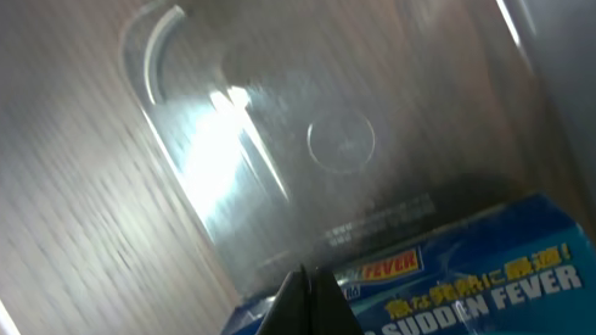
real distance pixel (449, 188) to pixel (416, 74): 37 mm
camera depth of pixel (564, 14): 112 mm
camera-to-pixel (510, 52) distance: 115 mm
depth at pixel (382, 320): 100 mm
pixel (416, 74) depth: 119 mm
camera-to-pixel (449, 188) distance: 124 mm
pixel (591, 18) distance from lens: 111 mm
